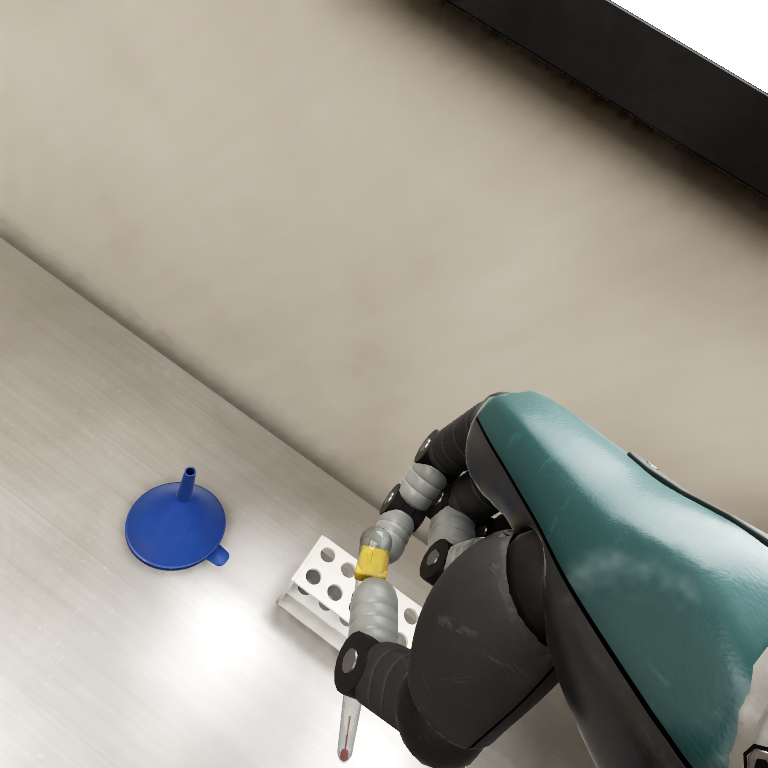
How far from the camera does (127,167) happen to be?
0.65m

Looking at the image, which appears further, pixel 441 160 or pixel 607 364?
pixel 607 364

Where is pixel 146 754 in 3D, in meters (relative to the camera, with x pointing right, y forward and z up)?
(-0.221, 0.438, -0.345)

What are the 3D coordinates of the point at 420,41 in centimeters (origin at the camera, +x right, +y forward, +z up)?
(3.4, 43.2, 31.5)

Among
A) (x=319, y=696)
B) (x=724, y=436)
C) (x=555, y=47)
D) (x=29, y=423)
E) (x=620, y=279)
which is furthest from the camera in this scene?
(x=29, y=423)

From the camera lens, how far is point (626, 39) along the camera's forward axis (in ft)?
1.12

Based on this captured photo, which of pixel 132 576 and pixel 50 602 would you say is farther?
pixel 132 576

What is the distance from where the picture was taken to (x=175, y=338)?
2.611 ft

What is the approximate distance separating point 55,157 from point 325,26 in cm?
49.7

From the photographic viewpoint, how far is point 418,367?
2.018ft

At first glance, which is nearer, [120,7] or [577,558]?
[577,558]

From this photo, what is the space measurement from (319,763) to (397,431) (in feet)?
1.28

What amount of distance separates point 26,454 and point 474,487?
62.1 cm

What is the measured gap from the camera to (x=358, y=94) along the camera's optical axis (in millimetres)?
477

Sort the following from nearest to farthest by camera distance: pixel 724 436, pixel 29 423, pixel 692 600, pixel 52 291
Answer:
pixel 692 600 → pixel 724 436 → pixel 29 423 → pixel 52 291

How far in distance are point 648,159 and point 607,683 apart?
0.46 meters

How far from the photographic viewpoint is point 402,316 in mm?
587

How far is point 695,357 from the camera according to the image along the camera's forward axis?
46.8cm

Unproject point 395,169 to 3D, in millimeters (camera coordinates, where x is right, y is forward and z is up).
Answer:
(12, 499, 228)

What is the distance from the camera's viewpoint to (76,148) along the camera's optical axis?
675 mm

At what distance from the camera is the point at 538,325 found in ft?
1.70

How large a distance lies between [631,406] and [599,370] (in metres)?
0.06

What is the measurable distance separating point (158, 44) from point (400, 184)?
0.33m
